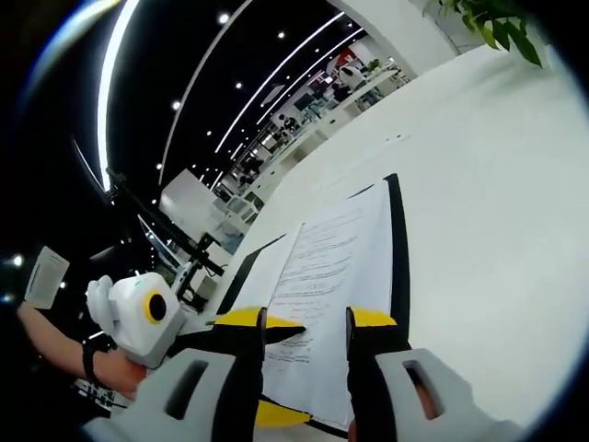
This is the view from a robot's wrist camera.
**Question:** Using depth, how far is point column 416, row 248 from point column 250, row 208?
**Answer:** about 3.31 m

**Question:** How far away from the viewer does point column 250, row 208 sit?
**Answer:** about 3.30 m

**Question:** What's the depth to point column 220, row 215?
**Answer:** about 4.23 m

**Question:** What's the distance to point column 405, row 98 from the camera position?
**Answer:** about 0.49 m

**Question:** Find the distance between point column 306, row 147 and the camera.
**Answer:** about 3.23 m

**Question:** Is it more than 7.7 m from the camera to point column 236, row 230? Write 1 for yes and 0 for no.
**Answer:** 0

**Question:** Check: point column 269, row 109 nearer than 7 m to camera? Write 1 for yes and 0 for no.
**Answer:** 1

**Question:** Point column 405, row 98 is how far from point column 236, row 230?
**Answer:** about 4.12 m

